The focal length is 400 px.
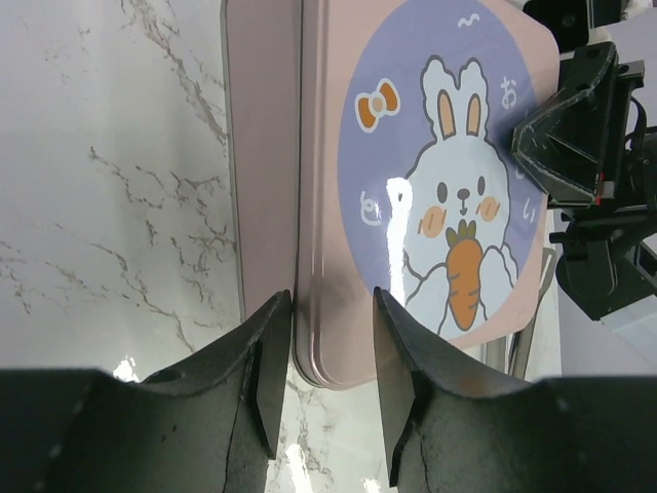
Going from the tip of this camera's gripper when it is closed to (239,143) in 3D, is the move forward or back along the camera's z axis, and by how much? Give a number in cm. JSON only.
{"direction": "forward", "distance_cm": 2.9}

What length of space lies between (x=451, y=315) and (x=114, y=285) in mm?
149

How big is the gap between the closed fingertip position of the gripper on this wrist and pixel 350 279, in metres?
0.012

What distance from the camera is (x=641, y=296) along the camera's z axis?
322 mm

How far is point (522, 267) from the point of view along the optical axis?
239mm

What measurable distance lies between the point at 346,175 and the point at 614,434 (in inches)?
5.02

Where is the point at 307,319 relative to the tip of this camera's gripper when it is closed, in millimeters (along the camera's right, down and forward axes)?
(-8, 8, 0)

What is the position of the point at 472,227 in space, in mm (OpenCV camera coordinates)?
(70, -10, 204)

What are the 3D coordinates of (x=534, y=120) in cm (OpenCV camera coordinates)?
(10.3, -6.5, 20.5)

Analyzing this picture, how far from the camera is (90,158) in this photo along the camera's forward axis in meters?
0.140

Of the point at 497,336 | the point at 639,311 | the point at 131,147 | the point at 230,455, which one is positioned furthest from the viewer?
the point at 639,311

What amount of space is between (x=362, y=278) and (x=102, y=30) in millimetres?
131

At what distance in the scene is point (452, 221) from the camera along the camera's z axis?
0.193 m

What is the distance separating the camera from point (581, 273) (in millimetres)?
335

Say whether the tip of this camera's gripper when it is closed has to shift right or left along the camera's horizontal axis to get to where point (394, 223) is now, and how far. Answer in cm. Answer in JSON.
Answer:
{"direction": "right", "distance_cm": 2.7}

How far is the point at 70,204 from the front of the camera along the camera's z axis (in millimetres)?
135

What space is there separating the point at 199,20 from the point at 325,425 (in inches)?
8.62

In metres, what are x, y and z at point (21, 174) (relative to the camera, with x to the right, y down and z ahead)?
(-0.099, -0.023, 0.125)

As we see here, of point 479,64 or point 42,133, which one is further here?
point 479,64

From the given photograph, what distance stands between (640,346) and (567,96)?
0.243m

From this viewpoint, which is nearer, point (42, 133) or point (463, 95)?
point (42, 133)

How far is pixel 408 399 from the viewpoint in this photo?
0.075 metres

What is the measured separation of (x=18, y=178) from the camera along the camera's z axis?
0.125 metres

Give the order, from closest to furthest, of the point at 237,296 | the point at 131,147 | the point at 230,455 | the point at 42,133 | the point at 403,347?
the point at 230,455, the point at 403,347, the point at 42,133, the point at 131,147, the point at 237,296

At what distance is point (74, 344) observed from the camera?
0.137m

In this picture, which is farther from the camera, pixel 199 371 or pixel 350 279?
pixel 350 279
